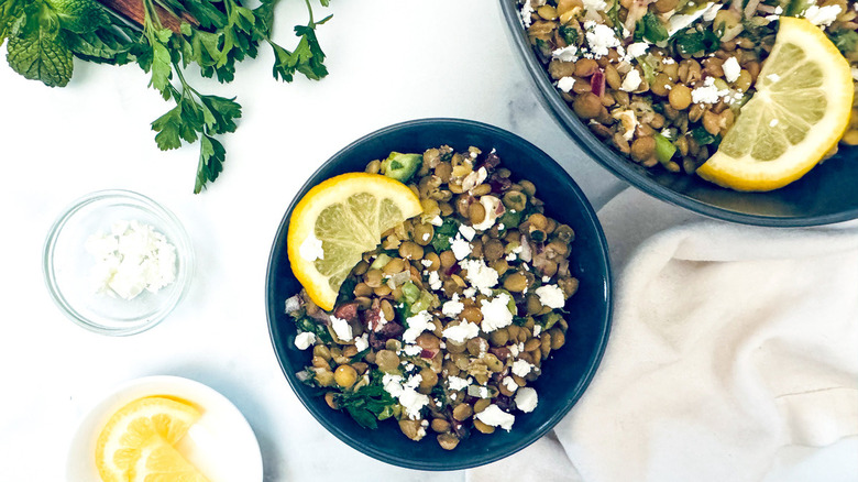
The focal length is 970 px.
how big is the lemon wedge in salad at (x=788, y=113) lengthwise
[cm]
Answer: 7.0 cm.
Ignore everything else; how wide is the small glass bowl at (x=80, y=263) in cm?
Answer: 7.5 cm.
How far away from the viewer does the black bowl at (x=557, y=367) sit in cm?
Answer: 44.0 cm.
From the camera's point of view, is the crumbled feta cheese at (x=131, y=260) or the lemon wedge in salad at (x=788, y=113) farther away?
Answer: The crumbled feta cheese.
